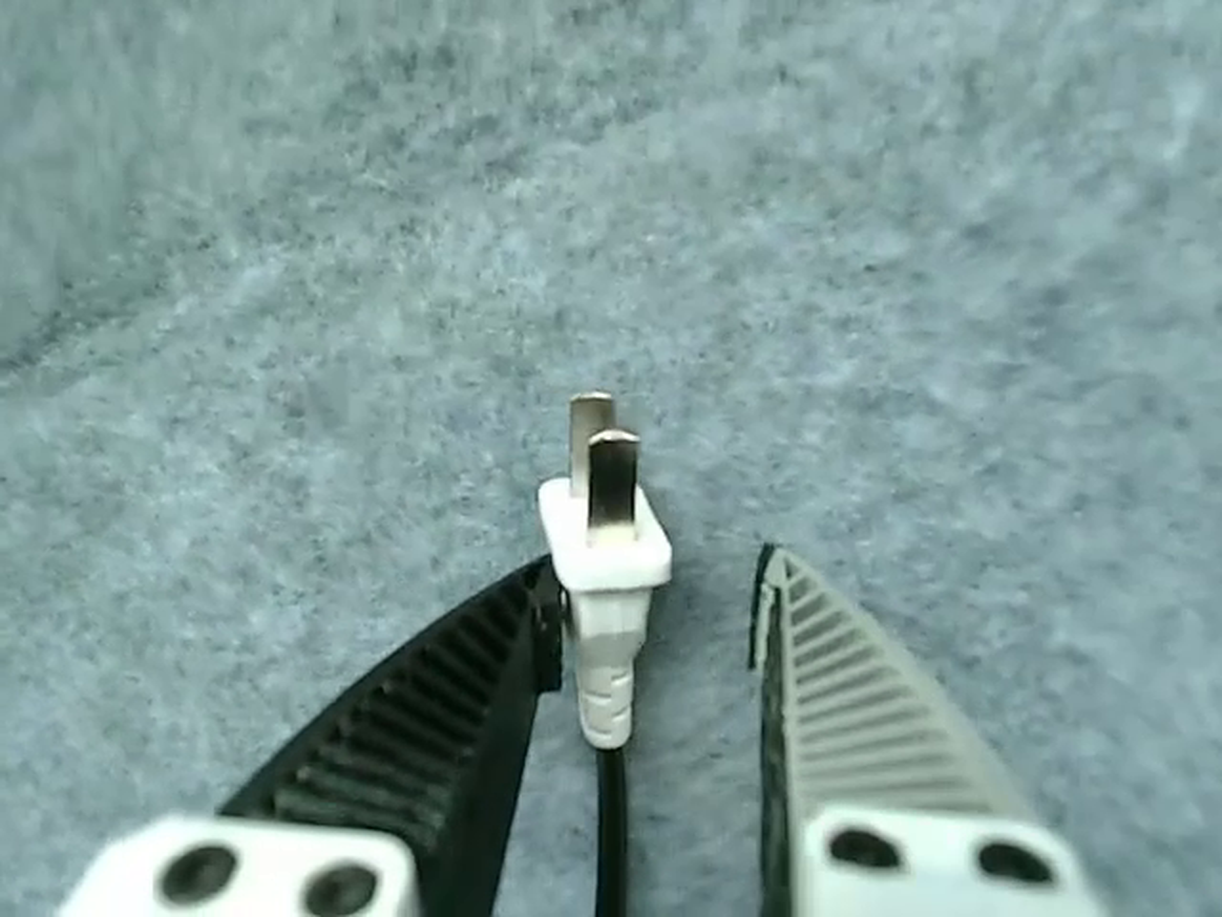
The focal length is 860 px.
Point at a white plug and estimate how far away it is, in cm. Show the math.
Pixel: (608, 543)
Edges: (560, 579), (671, 557)
Apparent size = √((671 - 560)² + (579 - 557)²) = 113 px
Actual size ≈ 1.4 cm
Depth = focal length · actual size / apparent size = 860 · 1.4 / 113 = 10.7 cm
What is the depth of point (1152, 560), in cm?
11.6
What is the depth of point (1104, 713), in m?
0.12
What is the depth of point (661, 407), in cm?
12.0
